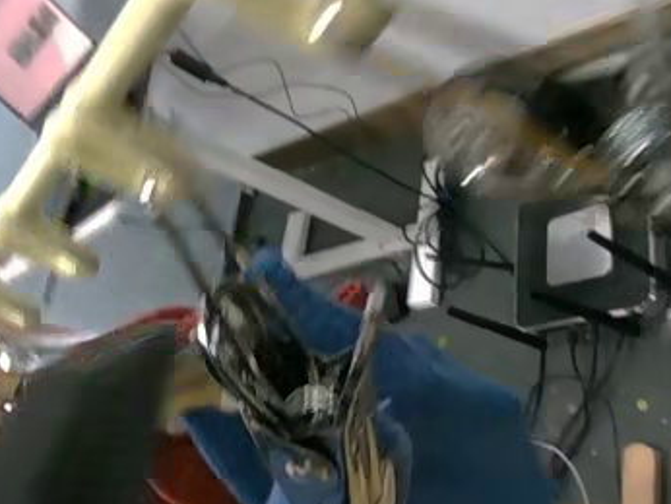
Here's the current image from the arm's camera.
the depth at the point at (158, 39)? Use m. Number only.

0.165

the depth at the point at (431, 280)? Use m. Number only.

1.294

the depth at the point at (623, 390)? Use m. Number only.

0.975

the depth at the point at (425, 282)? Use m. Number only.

1.305

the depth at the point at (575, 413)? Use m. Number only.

1.015

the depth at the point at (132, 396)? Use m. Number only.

0.089

